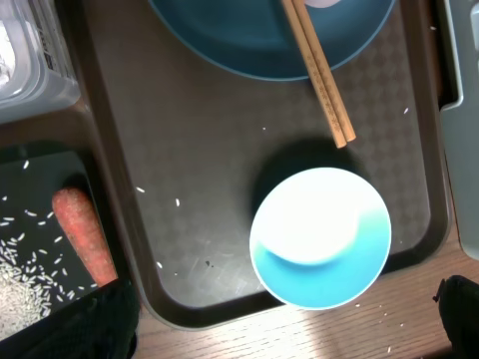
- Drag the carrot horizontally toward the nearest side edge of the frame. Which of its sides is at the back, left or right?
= right
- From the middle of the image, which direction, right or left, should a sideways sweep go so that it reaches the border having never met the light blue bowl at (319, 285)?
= left
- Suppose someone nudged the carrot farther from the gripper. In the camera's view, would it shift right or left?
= left
